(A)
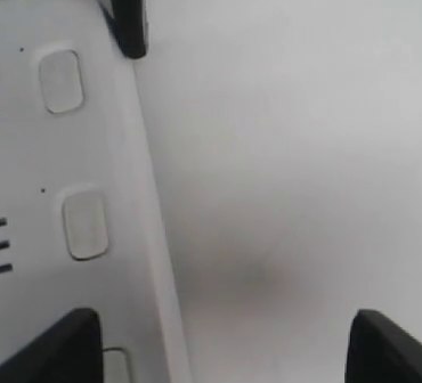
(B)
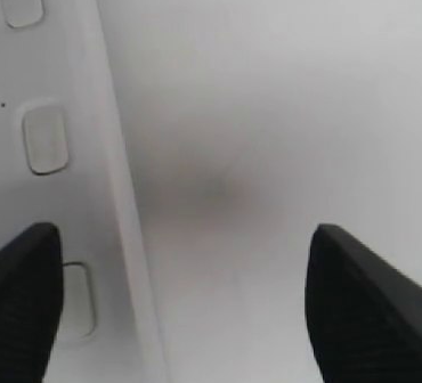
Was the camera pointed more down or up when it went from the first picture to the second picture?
down

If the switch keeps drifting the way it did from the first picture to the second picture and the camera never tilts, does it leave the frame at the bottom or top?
top

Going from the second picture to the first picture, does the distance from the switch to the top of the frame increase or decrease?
increase

